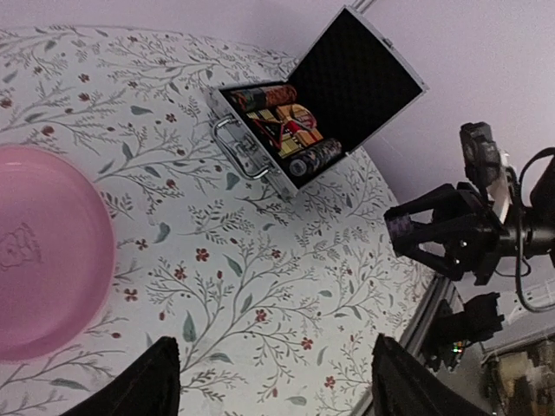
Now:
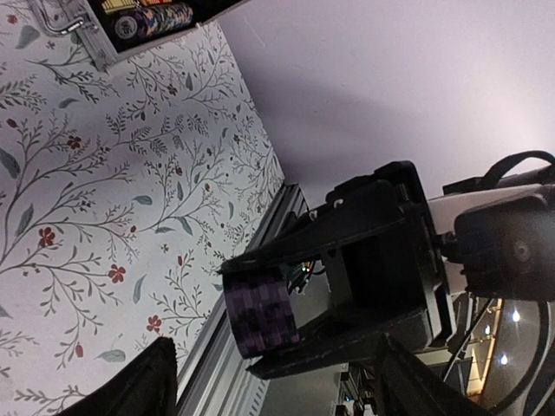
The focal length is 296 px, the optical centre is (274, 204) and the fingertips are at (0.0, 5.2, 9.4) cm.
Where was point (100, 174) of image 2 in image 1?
[295, 275]
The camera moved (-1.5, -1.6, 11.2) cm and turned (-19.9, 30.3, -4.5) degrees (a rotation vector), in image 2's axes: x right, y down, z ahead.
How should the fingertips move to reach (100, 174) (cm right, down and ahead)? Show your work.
Match in image 1: (295, 275)
Lens distortion: too large to triangulate
Depth ≈ 23.7 cm
Right of the camera ≈ -15.9 cm
Down from the camera ≈ -2.7 cm
From the fingertips = (right, down, depth) - fingertips = (-15.9, -2.7, 23.7) - (0.0, 5.2, 9.4) = (-15.9, -7.9, 14.3) cm
Between the fingers? no
